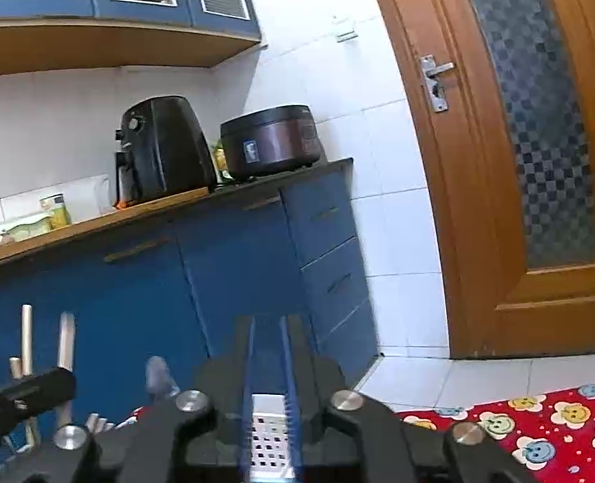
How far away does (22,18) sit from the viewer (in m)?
0.659

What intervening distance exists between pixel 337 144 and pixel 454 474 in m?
1.395

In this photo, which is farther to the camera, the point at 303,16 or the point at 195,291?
the point at 303,16

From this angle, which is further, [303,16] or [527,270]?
[303,16]

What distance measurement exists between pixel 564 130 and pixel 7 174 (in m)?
1.636

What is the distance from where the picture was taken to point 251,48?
4.765ft

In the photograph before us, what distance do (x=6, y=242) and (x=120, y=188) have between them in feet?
1.369

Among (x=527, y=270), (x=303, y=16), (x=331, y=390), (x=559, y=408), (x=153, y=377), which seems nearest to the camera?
(x=331, y=390)

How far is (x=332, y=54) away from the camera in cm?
129.3

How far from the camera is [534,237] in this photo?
3.586ft

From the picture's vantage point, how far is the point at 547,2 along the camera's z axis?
0.846 meters

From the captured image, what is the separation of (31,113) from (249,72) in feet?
2.874

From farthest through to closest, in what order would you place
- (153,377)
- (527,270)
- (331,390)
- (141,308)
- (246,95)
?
(246,95), (527,270), (141,308), (153,377), (331,390)

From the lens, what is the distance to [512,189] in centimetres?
109.0

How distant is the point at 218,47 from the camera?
135.1cm

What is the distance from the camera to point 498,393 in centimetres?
109.1

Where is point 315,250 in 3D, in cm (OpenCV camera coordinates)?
(5.6, 2.8, 120.8)

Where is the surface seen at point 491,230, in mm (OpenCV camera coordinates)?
(623, -30, 1162)

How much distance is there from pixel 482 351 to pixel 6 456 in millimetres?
1407

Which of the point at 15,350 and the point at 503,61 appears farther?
the point at 503,61

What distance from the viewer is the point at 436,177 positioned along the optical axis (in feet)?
3.975

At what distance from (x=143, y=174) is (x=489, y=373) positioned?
1.279 metres

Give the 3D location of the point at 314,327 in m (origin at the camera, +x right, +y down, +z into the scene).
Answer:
(0.053, 0.259, 1.167)
